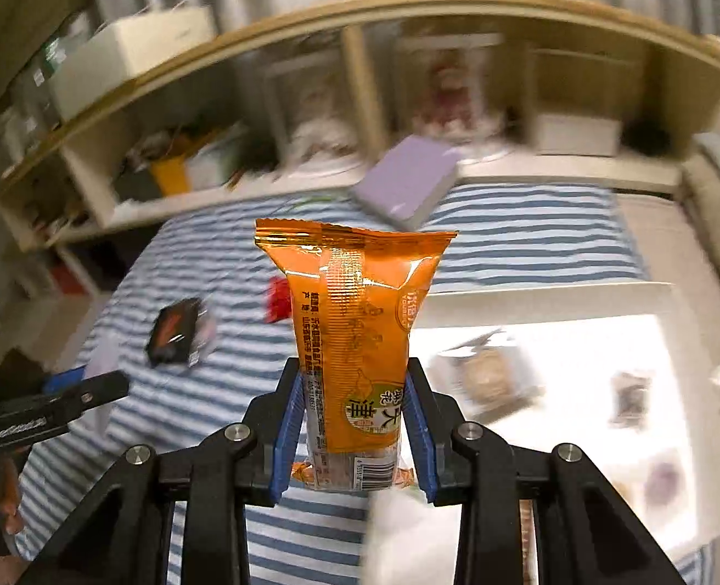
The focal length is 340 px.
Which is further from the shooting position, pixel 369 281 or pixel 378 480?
pixel 378 480

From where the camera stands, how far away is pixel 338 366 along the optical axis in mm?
106

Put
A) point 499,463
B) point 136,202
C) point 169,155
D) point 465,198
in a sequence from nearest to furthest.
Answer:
1. point 499,463
2. point 465,198
3. point 169,155
4. point 136,202

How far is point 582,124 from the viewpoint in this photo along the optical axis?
43.2cm

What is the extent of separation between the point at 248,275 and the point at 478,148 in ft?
1.320

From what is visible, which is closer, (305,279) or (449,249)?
(305,279)

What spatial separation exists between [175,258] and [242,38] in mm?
349

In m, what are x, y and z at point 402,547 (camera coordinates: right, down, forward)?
(0.034, 0.196, 0.204)

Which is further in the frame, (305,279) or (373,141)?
(373,141)

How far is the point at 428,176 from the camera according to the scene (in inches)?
16.58

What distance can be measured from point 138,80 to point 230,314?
439 mm

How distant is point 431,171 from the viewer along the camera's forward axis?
423 millimetres

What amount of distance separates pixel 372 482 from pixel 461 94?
545mm

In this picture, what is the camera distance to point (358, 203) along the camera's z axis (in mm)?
451

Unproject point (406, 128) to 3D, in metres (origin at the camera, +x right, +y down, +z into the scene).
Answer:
(0.084, -0.287, 0.540)

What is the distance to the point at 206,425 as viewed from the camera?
290mm

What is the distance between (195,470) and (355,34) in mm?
468

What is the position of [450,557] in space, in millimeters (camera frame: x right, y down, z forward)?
(70, 201, 191)

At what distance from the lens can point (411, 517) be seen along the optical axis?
0.718 ft

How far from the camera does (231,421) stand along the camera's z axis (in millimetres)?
292

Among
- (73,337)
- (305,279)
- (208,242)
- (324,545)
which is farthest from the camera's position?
(73,337)

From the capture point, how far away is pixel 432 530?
20.9cm

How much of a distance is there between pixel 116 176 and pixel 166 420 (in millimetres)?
702
